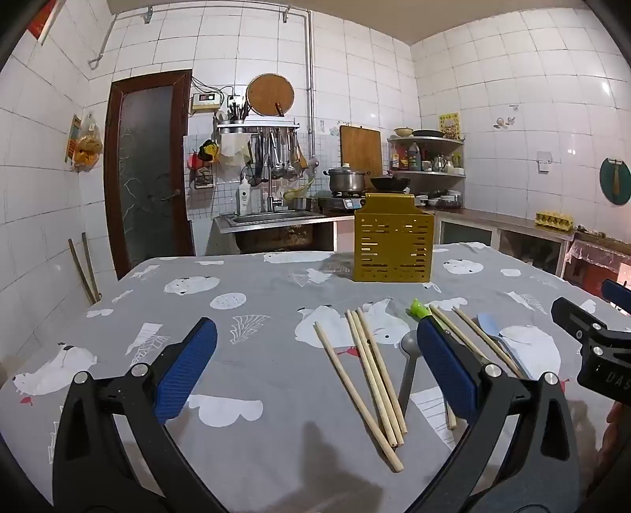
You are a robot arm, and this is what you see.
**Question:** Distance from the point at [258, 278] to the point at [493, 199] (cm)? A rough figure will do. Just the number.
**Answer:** 212

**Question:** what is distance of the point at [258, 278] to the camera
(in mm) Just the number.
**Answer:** 478

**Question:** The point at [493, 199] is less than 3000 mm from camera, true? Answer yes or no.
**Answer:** Yes

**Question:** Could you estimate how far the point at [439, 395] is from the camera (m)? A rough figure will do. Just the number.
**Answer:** 0.17

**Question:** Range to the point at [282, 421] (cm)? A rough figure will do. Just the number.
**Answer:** 17

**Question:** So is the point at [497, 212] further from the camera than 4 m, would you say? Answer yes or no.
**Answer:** No

